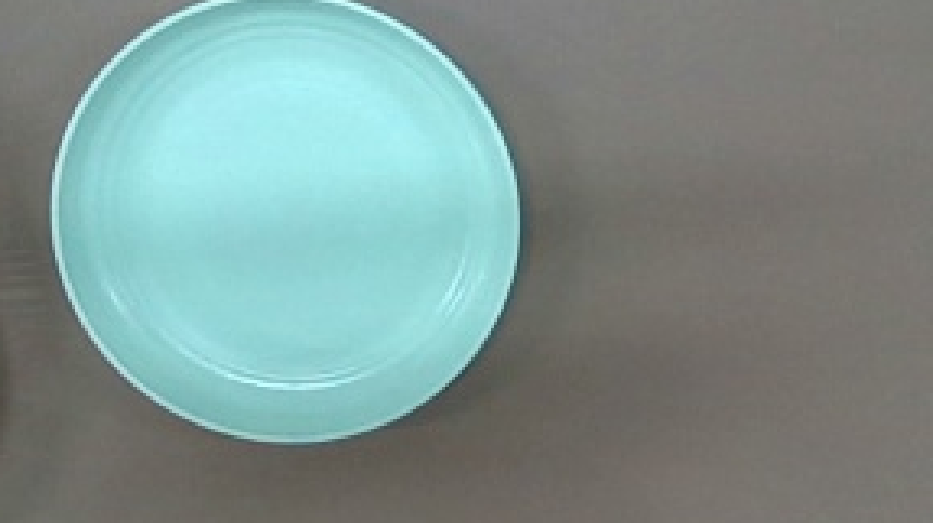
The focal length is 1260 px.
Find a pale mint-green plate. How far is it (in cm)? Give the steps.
Position in the image: (287, 212)
Edges: (53, 216), (518, 216)
Size in pixels = 518 − 53 = 465 px
Physical size ≈ 19.8 cm
Distance from the camera = focal length × physical size / size in pixels = 1260 × 19.8 / 465 = 53.7 cm
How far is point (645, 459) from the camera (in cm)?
58.8
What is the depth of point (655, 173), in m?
0.56
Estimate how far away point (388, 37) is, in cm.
52.6
